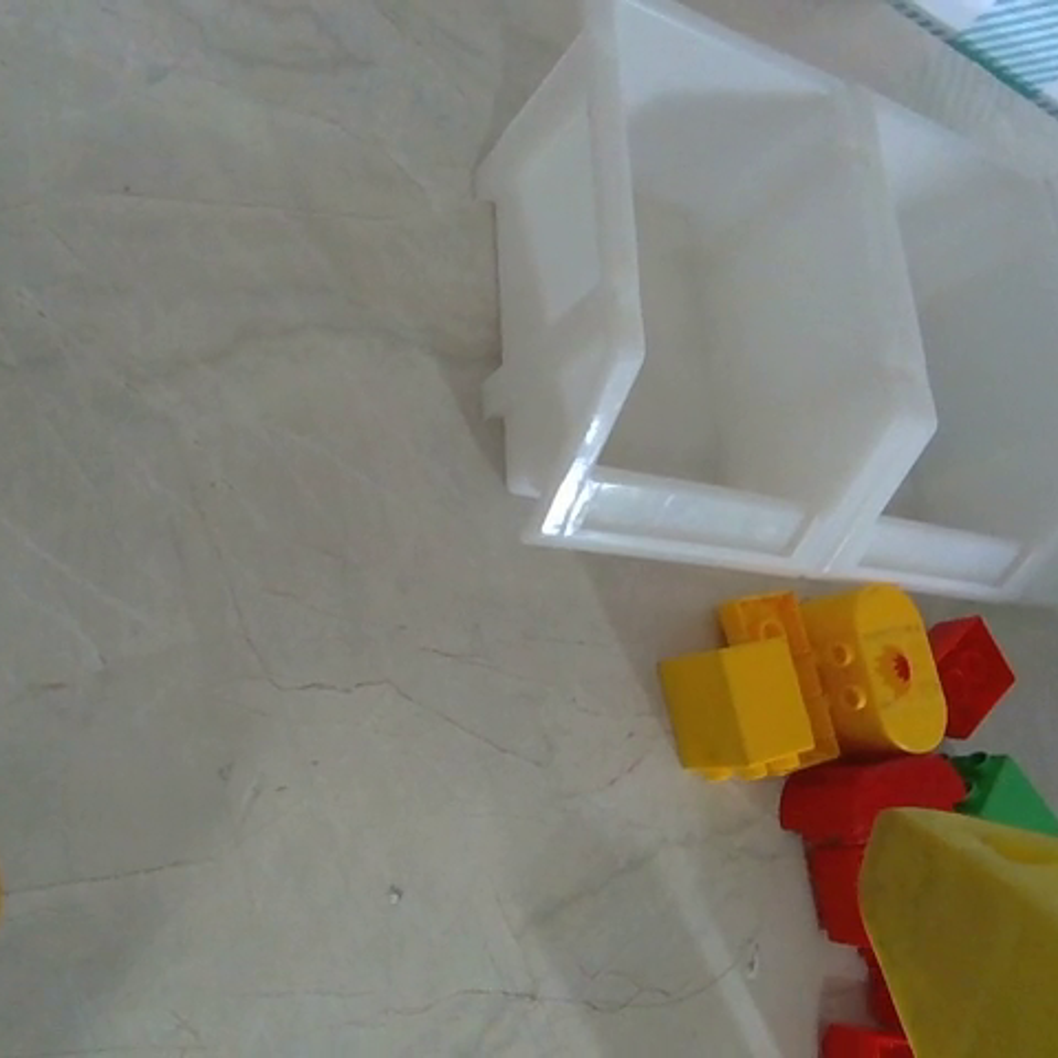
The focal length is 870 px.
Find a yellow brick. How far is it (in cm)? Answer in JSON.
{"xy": [737, 715], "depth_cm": 27.9}
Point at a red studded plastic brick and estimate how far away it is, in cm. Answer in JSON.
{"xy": [973, 671], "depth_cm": 35.1}
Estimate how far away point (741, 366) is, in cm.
34.4
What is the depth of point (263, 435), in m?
0.27
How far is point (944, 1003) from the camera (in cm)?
8.0
